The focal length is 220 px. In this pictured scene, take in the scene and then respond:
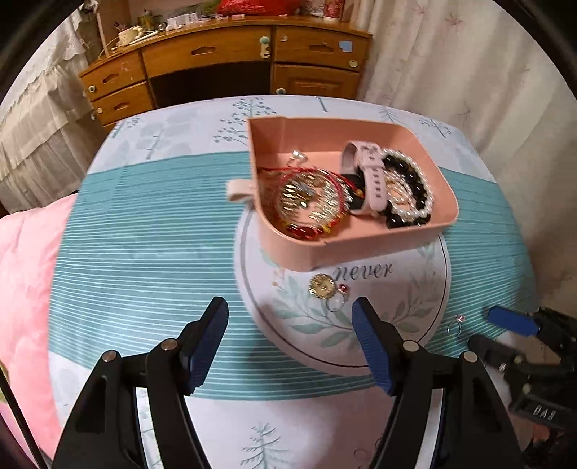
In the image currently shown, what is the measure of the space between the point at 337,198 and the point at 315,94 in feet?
2.594

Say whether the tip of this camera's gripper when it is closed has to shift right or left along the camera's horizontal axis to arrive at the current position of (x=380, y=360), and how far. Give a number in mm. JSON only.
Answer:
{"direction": "right", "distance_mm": 37}

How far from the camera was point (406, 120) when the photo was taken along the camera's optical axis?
284 millimetres

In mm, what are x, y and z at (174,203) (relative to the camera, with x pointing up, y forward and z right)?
(39, 188, -107)

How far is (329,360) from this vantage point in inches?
5.55

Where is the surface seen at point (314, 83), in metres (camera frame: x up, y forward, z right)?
(0.616, 0.683, 0.103)

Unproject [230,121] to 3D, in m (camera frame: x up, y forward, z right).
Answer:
(0.157, 0.245, -0.073)

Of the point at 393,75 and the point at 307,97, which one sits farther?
the point at 393,75

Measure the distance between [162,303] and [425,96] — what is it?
0.688 metres

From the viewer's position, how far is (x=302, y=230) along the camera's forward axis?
16.4 centimetres

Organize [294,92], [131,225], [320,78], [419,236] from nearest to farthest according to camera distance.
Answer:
[419,236]
[131,225]
[320,78]
[294,92]

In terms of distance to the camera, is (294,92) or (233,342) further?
(294,92)

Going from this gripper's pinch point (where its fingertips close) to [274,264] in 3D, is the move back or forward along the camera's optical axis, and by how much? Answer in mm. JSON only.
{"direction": "forward", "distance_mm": 39}

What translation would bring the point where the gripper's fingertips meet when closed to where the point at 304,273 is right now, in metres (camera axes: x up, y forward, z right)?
(0.013, 0.037, 0.014)

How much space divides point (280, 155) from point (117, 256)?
0.190 m

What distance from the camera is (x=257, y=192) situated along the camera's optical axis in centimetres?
13.7

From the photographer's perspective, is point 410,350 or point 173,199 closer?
point 410,350

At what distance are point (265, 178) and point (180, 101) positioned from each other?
86.3 cm

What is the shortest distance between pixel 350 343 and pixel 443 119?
22.38 inches

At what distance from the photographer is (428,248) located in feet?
0.606

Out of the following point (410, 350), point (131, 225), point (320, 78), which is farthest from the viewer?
point (320, 78)

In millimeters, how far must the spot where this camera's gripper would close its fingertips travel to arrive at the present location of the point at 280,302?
28

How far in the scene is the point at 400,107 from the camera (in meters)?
0.473

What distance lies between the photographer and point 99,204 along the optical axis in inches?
7.25

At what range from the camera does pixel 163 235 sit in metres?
0.173

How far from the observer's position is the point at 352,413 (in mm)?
123

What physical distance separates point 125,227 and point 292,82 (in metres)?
0.799
